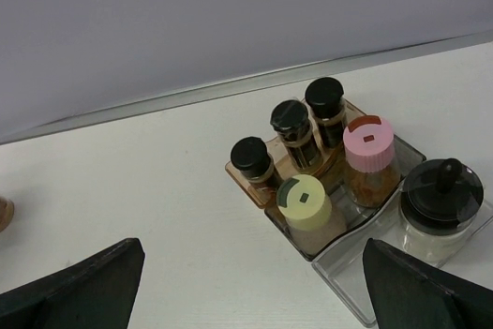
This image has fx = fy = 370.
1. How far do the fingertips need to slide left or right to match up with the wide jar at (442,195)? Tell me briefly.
15.5 cm to the right to line up with the wide jar at (442,195).
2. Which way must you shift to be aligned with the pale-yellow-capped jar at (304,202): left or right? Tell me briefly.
The pale-yellow-capped jar at (304,202)? right.
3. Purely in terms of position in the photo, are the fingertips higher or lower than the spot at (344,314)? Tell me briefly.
The fingertips are higher in the photo.
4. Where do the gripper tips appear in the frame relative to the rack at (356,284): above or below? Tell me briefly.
The gripper tips appear above the rack at (356,284) in the frame.
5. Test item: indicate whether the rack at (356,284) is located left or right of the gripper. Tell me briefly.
My answer: right.
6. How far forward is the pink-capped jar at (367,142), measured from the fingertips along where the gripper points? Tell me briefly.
That'd be 18.3 cm.
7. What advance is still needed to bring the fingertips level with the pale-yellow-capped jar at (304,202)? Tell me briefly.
About 13.7 cm along the axis.
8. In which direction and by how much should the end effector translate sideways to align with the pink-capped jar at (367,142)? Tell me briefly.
Maybe 10.9 cm to the right.
